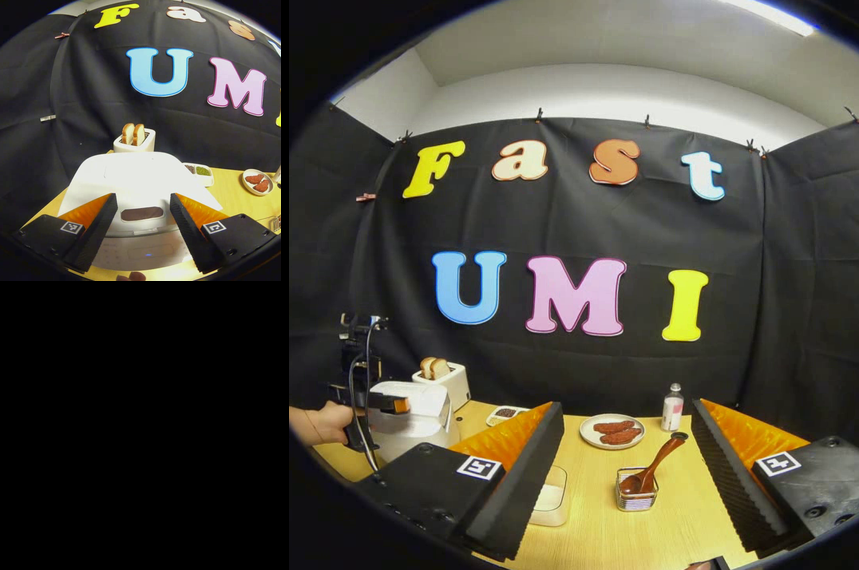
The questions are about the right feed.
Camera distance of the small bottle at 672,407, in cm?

Somewhere near 63.9 cm.

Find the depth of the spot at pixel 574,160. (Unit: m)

It's 0.916 m away.

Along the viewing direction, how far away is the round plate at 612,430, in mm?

About 666 mm from the camera.

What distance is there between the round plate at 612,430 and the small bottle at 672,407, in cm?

Roughly 20.3 cm.

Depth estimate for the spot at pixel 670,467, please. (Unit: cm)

Roughly 45.4 cm from the viewpoint.

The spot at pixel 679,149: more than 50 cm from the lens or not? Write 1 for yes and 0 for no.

1

